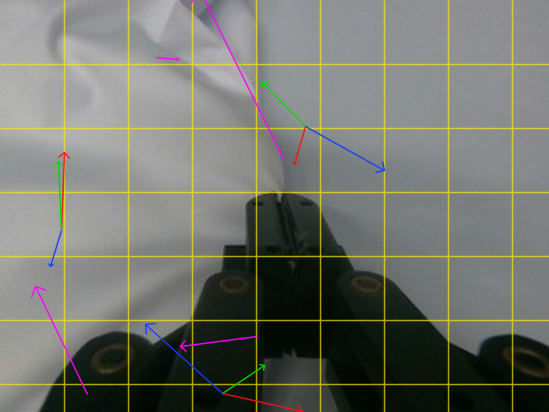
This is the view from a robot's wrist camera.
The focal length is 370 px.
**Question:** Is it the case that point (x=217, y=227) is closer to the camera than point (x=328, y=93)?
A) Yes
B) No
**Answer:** A)

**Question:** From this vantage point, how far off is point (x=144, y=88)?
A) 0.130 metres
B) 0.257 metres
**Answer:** A)

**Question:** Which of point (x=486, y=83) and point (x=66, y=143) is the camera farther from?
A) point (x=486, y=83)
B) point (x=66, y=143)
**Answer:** A)

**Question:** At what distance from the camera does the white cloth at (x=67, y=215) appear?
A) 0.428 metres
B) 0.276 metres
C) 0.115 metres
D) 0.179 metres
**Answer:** C)

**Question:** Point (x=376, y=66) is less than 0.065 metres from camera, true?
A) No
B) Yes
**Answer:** A)

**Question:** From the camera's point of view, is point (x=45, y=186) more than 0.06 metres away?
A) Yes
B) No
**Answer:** A)

